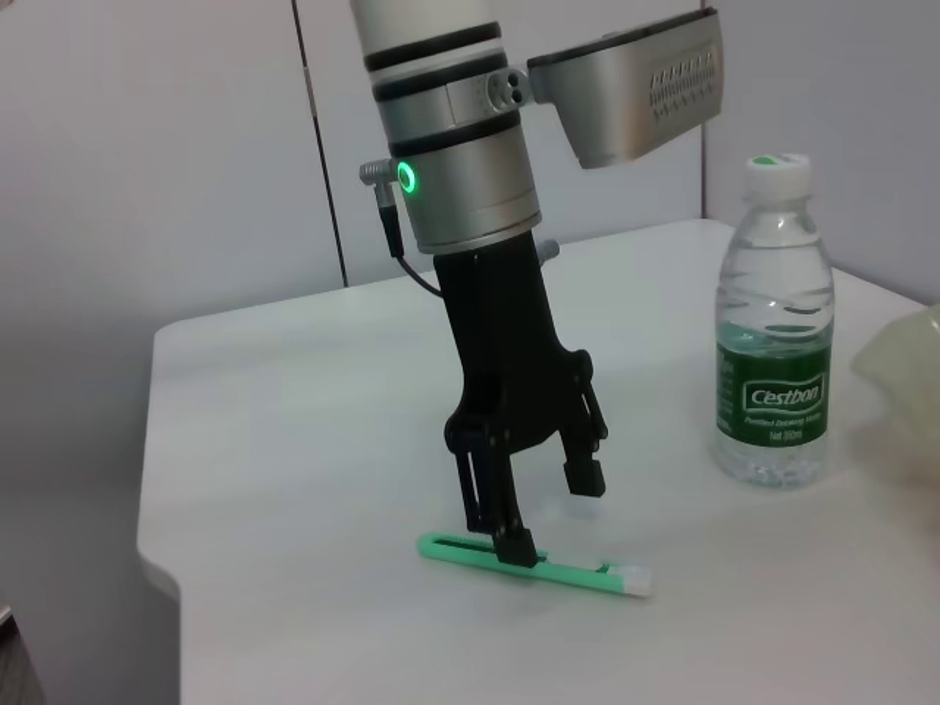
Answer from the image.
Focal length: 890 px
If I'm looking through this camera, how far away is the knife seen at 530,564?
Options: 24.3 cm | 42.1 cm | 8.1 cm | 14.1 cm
42.1 cm

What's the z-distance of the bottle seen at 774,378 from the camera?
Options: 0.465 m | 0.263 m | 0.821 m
0.465 m

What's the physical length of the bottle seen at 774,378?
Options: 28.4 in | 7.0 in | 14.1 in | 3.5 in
7.0 in

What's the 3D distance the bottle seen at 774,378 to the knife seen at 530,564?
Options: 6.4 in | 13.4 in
6.4 in

